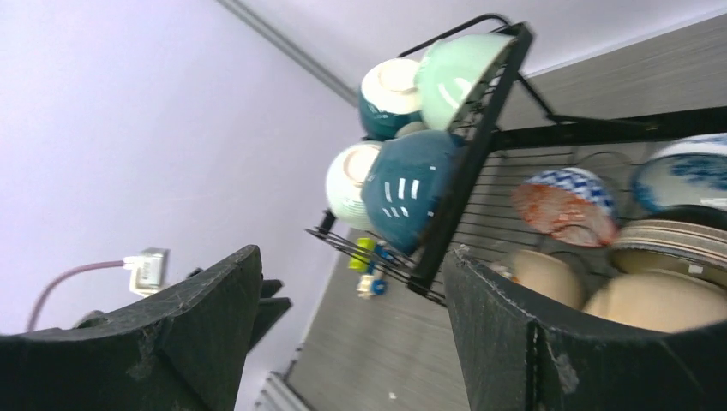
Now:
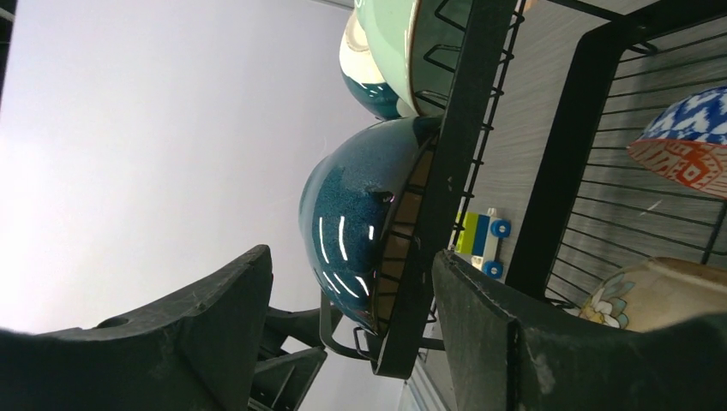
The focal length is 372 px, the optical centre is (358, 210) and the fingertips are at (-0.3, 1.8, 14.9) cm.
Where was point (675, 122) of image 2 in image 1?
[540, 177]
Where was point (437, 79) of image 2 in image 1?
[466, 116]
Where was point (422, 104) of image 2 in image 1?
[453, 127]
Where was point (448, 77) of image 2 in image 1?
[474, 117]
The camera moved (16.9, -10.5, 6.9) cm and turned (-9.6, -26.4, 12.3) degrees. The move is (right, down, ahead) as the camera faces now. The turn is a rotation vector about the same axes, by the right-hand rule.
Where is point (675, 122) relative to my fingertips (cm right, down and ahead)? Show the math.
Same point in image 1: (540, 177)
Lens distortion: small
With the camera's turn undone = (540, 177) rotated by (9.6, 26.4, -12.3) degrees = (832, -5)
Parallax in x = 832 − 675 = 157 px
Pixels from centre = 832 − 358 = 474 px
Depth = (focal length × move right − pixels from centre × move ahead) / parallax = (372 × 16.9 − 474 × 6.9) / 157 = (6286.8 − 3270.6) / 157 = 3016.2 / 157 = 19.2 cm
Right of the camera ≈ 16.6 cm
Down from the camera ≈ -4.6 cm
Offset = (right, down, depth) − fingertips = (16.6, -4.6, 19.2) − (-0.3, 1.8, 14.9) = (16.9, -6.4, 4.3) cm
If I closed now, would that point be between the fingertips? no
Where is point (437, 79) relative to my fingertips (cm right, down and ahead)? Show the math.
Same point in image 1: (466, 116)
Lens distortion: small
With the camera's turn undone = (466, 116) rotated by (9.6, 26.4, -12.3) degrees = (674, -48)
Parallax in x = 674 − 437 = 237 px
Pixels from centre = 674 − 358 = 316 px
Depth = (focal length × move right − pixels from centre × move ahead) / parallax = (372 × 16.9 − 316 × 6.9) / 237 = (6286.8 − 2180.4) / 237 = 4106.4 / 237 = 17.3 cm
Right of the camera = (x − centre x) × depth / focal length = (437 − 358) × 17.3 / 372 = 3.7 cm
Down from the camera = (y − centre y) × depth / focal length = (79 − 210) × 17.3 / 372 = -6.1 cm
Offset = (right, down, depth) − fingertips = (3.7, -6.1, 17.3) − (-0.3, 1.8, 14.9) = (4.0, -7.9, 2.4) cm
If I closed now, would that point be between the fingertips? no
